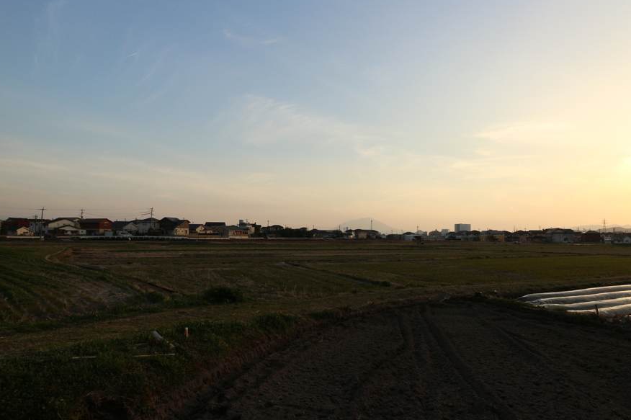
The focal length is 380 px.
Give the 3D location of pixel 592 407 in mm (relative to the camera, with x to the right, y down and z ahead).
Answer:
(4382, 3127, 5676)

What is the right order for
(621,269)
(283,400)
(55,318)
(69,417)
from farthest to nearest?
(621,269) > (55,318) > (283,400) > (69,417)

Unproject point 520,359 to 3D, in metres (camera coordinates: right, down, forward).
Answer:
(4.54, 3.32, 8.04)

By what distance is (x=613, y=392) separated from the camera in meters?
6.21

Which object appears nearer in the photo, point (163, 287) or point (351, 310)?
point (351, 310)

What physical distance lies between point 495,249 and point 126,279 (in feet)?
201

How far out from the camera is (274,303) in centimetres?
1454

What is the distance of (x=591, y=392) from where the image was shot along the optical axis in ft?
20.4

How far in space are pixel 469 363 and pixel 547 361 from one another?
1.79 meters

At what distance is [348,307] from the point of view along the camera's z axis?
42.7 ft

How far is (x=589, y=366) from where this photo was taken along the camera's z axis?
7532 millimetres

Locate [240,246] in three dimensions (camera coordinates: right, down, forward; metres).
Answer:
(-12.72, 6.38, 64.89)

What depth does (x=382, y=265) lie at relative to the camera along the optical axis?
3461cm

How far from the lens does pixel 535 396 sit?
19.9ft

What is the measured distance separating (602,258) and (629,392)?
4443 cm

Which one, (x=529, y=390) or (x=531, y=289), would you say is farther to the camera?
(x=531, y=289)

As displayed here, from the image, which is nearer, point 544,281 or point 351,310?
point 351,310

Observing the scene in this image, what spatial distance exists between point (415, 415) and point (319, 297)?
442 inches

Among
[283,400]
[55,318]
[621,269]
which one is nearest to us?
[283,400]

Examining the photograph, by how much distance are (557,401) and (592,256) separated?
50.6 metres

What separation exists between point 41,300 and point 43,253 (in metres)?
26.7

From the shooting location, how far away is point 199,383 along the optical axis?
22.3 ft

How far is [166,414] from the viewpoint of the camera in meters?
5.85
